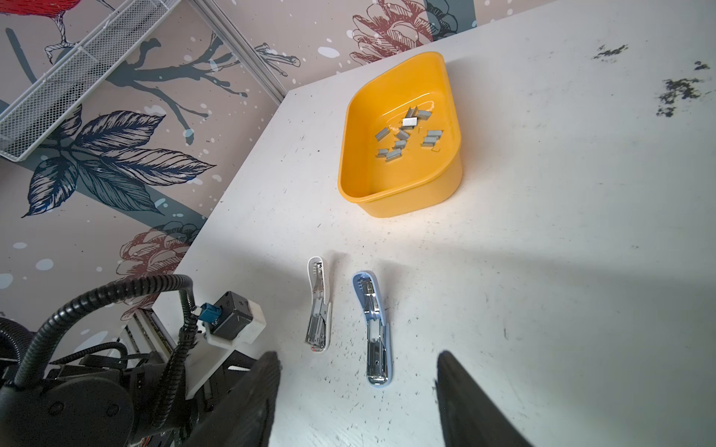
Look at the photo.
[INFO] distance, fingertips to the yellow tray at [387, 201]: 23.0 cm.
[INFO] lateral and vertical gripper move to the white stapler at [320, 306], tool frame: Left by 4.5 cm; down by 15.5 cm.
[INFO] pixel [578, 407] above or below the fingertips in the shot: Below.
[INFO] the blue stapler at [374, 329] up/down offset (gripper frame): Down by 13.6 cm.
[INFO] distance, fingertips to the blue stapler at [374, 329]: 19.1 cm.
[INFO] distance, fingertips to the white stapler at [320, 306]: 24.5 cm.
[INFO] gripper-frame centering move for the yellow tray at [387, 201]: Right by 4.1 cm; down by 3.3 cm.
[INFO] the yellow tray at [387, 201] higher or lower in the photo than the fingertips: Higher.
